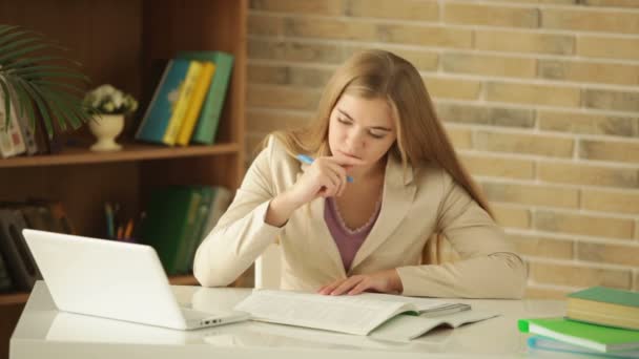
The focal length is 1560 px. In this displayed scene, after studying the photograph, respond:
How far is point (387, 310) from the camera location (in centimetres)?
275

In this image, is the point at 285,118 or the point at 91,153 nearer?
the point at 91,153

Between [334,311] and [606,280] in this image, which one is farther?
[606,280]

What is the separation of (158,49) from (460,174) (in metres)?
1.95

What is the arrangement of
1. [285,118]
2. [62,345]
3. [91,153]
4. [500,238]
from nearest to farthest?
1. [62,345]
2. [500,238]
3. [91,153]
4. [285,118]

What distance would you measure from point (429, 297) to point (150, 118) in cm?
204

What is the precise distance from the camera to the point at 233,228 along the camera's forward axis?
3.38 meters

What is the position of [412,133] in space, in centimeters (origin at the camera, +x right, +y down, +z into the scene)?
(21, -10, 358)

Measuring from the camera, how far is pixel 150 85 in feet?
17.3

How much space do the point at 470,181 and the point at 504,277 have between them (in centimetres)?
37

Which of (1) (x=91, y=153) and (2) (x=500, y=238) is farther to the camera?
(1) (x=91, y=153)

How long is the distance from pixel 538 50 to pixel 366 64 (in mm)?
1733

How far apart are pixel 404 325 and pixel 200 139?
249cm

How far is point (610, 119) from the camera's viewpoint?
16.7 ft

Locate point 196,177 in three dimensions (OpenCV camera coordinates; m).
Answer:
(-0.43, -0.01, 5.40)

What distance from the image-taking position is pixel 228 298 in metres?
3.07

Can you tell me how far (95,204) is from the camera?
17.5 feet

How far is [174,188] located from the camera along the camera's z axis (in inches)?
211

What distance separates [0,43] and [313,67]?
6.79ft

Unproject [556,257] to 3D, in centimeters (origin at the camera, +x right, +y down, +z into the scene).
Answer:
(79, 26, 522)

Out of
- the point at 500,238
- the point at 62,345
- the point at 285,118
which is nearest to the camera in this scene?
the point at 62,345

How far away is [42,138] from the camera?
454 centimetres

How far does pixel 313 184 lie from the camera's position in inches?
129
